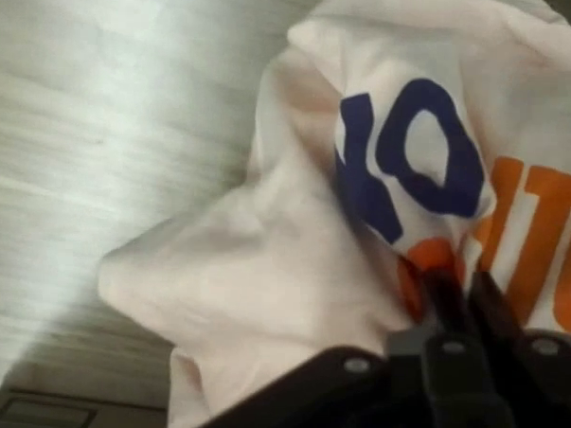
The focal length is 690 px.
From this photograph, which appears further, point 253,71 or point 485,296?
point 253,71

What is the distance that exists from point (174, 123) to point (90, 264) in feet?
0.236

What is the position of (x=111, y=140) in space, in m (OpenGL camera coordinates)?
(-0.071, 0.030, -0.291)

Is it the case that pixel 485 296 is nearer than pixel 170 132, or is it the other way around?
pixel 485 296

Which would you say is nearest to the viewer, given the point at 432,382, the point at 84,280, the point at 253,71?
the point at 432,382

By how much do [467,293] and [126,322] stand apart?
19.3 centimetres

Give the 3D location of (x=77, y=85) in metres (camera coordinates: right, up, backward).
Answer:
(-0.083, 0.052, -0.287)

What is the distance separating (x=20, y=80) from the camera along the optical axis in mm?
287

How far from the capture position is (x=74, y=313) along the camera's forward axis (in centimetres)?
31.0

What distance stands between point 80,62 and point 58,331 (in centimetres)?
11.7

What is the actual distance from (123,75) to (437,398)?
219 millimetres

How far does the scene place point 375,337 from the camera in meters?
0.154

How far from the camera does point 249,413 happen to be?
0.107m

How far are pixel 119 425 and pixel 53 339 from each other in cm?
4.9

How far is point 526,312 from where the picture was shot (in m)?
0.145

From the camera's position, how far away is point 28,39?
28.4 cm

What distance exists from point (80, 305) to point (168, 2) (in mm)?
134

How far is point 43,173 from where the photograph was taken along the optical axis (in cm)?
29.6

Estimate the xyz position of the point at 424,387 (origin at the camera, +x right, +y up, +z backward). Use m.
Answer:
(0.022, -0.028, -0.110)

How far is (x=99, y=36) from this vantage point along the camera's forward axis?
28.2cm

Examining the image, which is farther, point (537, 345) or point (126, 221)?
point (126, 221)

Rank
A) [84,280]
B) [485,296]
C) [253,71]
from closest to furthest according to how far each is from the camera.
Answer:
[485,296], [253,71], [84,280]

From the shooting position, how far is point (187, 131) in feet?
0.947
